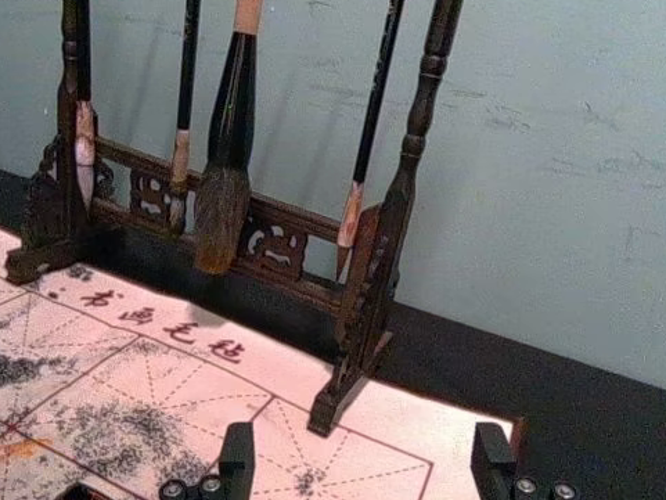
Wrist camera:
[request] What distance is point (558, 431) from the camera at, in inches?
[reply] 13.4 inches.
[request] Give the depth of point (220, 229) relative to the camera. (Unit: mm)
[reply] 324 millimetres.
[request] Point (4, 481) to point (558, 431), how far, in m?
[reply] 0.309 metres.
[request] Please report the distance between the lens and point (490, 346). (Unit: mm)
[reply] 421 millimetres.
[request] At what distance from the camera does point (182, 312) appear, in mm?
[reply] 392 millimetres.
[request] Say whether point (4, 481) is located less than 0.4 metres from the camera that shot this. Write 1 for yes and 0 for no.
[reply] 1
